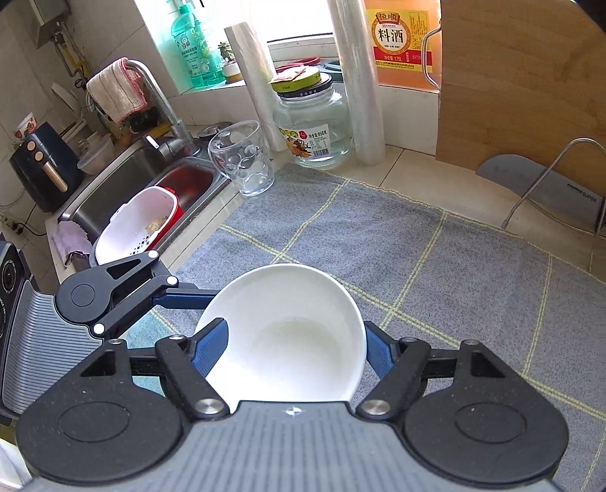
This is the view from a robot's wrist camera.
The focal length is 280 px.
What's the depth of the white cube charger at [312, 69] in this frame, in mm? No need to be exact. Can't see any white cube charger
